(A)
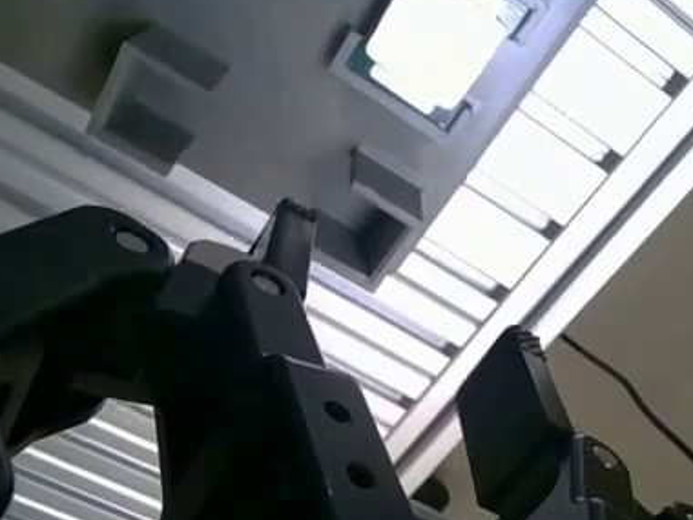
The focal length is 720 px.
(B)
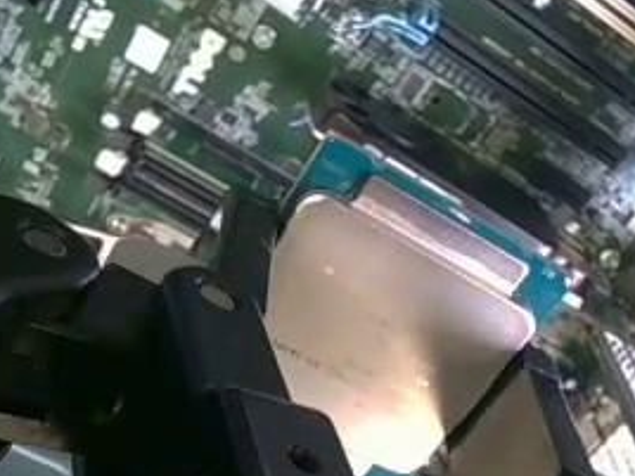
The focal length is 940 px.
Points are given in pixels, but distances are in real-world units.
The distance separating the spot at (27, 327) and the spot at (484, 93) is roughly 11 inches.
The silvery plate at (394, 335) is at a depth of 6 inches.
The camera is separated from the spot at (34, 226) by 4 inches.
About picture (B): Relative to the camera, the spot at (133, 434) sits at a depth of 4 inches.
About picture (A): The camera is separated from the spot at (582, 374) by 54 inches.
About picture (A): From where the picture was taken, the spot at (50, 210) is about 13 inches away.
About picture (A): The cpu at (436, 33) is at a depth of 11 inches.
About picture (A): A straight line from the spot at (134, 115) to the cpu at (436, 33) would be 5 inches long.
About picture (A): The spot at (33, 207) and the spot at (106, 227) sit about 10 inches from each other.
